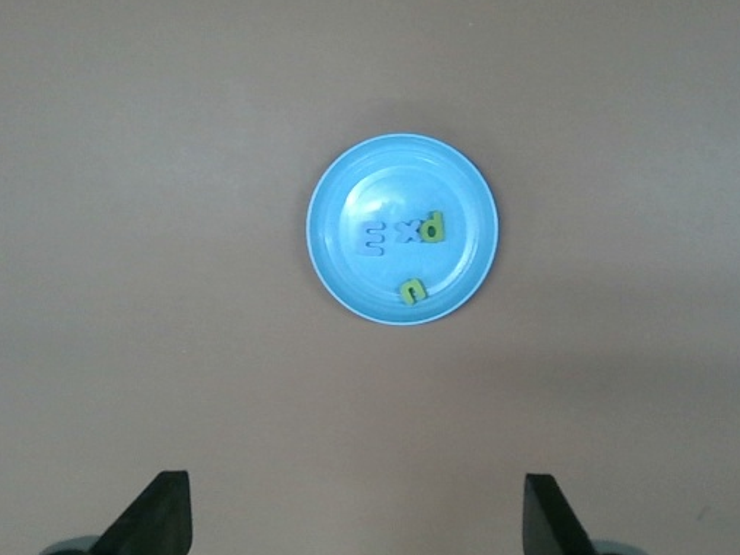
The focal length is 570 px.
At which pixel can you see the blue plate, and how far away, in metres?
[345, 198], 0.605 metres

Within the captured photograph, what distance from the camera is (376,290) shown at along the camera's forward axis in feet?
2.019

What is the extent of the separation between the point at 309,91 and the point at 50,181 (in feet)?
1.004

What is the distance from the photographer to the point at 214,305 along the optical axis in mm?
639

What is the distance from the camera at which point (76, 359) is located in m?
0.659

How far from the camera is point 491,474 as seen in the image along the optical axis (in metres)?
0.636

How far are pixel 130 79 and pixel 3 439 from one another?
44.6cm

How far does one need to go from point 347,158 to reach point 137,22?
268mm

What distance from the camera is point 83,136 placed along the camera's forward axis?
63.0 centimetres

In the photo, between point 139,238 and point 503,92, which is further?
point 139,238

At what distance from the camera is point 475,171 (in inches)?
22.79

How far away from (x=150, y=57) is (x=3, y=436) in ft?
1.550

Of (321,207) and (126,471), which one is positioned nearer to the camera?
(321,207)

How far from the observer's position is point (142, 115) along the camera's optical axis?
62.3 cm

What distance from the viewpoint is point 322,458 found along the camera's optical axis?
0.649m

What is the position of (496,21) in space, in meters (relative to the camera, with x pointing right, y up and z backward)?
(0.131, 0.265, -0.584)

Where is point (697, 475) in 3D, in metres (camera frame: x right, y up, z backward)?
(0.372, -0.225, -0.617)
